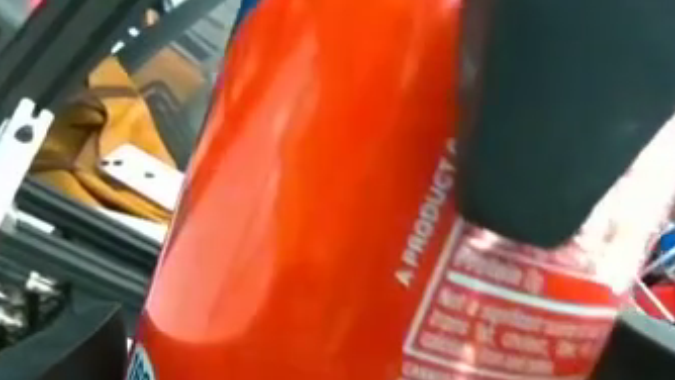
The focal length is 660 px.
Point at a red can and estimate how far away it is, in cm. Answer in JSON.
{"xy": [372, 340], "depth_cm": 7.2}
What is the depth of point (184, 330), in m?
0.081
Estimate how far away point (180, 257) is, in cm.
8.3
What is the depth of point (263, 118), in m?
0.076
